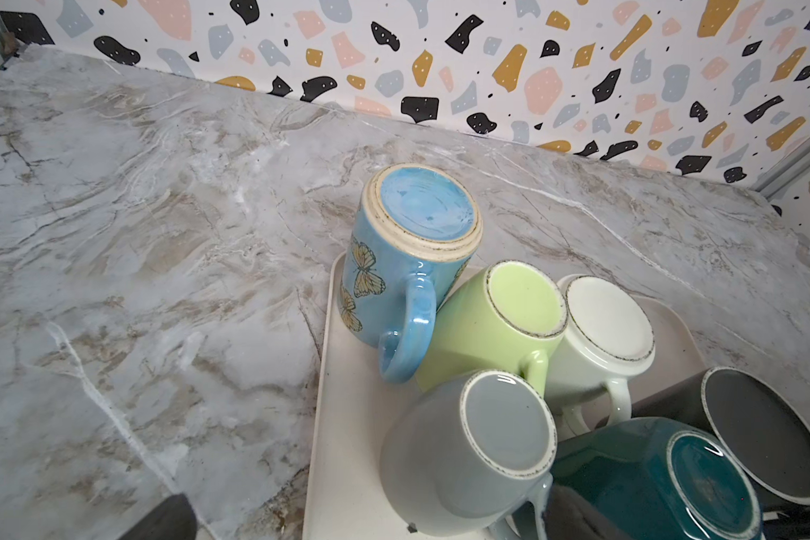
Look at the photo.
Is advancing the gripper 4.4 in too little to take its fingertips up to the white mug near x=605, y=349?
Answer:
yes
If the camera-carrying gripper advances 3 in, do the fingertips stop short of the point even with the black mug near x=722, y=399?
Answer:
yes
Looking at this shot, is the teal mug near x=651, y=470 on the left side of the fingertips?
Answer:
no
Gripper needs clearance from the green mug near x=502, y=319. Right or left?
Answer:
left
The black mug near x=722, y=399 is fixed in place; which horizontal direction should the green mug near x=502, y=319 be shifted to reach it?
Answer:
right
